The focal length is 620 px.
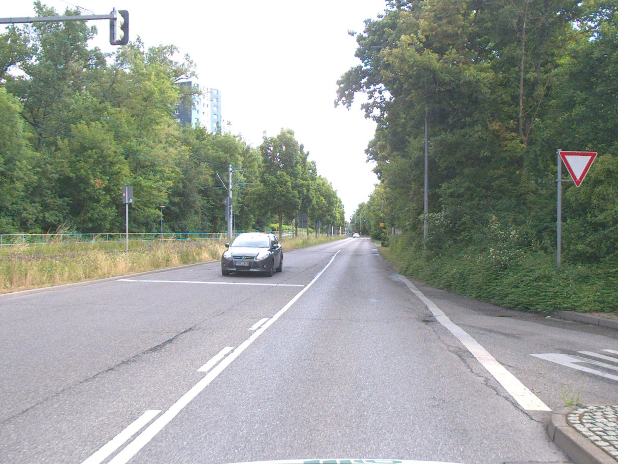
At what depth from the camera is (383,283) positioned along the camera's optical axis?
805 inches

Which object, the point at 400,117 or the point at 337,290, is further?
the point at 400,117

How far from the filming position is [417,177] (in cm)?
2500

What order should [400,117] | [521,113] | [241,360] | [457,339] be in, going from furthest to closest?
[400,117] > [521,113] > [457,339] > [241,360]

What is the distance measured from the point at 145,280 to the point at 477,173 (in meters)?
11.5

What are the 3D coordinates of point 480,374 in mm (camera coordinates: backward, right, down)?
(-6977, 1927, 1528)

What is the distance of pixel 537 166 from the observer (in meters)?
16.7

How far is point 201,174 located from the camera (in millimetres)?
75531

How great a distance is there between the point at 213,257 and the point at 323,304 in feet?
63.0

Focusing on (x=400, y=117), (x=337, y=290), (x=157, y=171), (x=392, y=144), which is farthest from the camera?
(x=157, y=171)

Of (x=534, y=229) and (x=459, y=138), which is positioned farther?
(x=459, y=138)

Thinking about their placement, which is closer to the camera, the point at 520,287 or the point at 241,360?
the point at 241,360

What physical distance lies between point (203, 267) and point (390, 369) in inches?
808

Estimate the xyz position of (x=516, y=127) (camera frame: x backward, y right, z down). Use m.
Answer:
(-19.99, 6.71, -3.20)

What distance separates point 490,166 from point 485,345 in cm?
1232

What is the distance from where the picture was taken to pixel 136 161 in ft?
194

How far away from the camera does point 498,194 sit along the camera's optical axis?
64.4 feet

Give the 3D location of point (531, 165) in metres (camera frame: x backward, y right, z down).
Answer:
(-17.22, 6.18, -1.75)

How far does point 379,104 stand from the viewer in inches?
1011

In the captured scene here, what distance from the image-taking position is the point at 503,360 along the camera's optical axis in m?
7.86

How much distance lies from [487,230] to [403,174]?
46.8 ft

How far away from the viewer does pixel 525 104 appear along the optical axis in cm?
1935

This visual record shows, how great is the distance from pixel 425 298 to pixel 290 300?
3674 mm
